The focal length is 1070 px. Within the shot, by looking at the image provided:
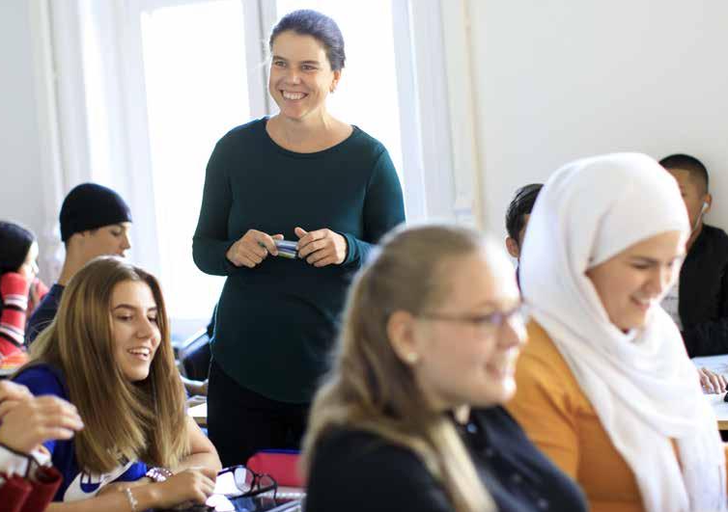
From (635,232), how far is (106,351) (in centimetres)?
118

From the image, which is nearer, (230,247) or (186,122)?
(230,247)

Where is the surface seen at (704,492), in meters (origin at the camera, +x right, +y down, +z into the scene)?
(0.64, 0.44, 2.02)

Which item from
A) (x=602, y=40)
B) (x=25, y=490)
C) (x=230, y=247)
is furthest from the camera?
(x=602, y=40)

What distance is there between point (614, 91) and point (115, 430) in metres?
2.93

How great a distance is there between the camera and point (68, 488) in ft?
7.32

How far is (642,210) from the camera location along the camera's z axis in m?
1.91

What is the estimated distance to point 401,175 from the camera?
508cm

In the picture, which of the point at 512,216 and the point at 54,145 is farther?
the point at 54,145

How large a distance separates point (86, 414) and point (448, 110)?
9.48 ft

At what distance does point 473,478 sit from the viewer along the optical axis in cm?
151

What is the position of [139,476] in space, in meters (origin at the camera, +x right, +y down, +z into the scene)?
(-0.49, 0.48, 2.35)

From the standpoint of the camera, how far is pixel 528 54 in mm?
4649

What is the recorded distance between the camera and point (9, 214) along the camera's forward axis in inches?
223

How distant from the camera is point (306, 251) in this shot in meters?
2.70

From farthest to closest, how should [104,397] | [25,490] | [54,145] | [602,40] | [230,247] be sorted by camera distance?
[54,145] > [602,40] > [230,247] > [104,397] > [25,490]

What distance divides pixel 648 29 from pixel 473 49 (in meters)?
0.75

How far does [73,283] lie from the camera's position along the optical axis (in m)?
2.46

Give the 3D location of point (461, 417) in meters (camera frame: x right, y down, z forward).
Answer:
(0.15, 0.24, 1.62)

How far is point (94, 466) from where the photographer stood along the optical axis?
227 cm

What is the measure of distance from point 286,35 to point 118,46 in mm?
2954

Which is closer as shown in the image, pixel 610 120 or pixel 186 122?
pixel 610 120

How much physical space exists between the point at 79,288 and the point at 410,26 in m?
2.88
